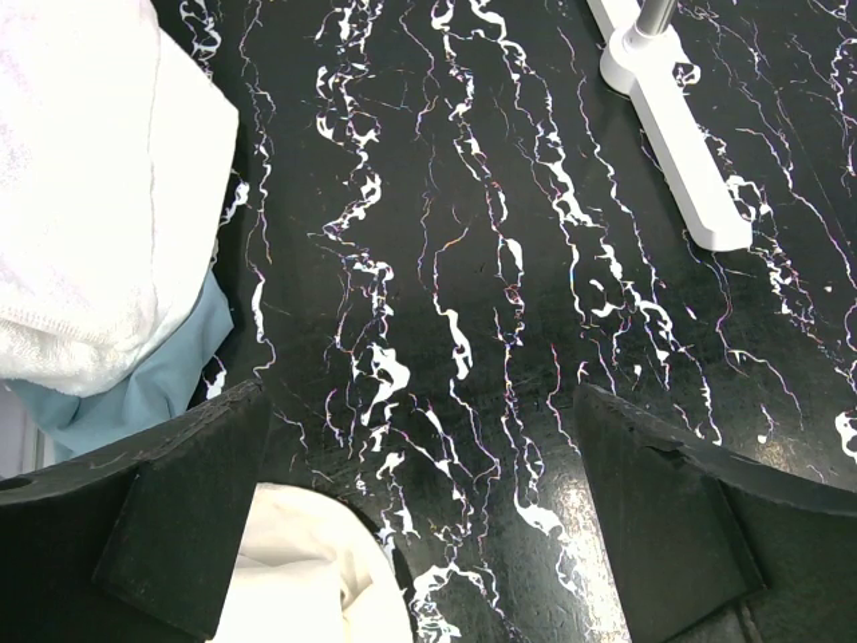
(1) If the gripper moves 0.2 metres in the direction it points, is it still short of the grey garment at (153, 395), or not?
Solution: no
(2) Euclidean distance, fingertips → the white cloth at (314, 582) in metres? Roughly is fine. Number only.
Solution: 0.21
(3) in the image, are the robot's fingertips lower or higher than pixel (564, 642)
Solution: higher
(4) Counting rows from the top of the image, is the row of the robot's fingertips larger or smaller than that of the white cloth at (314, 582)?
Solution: smaller
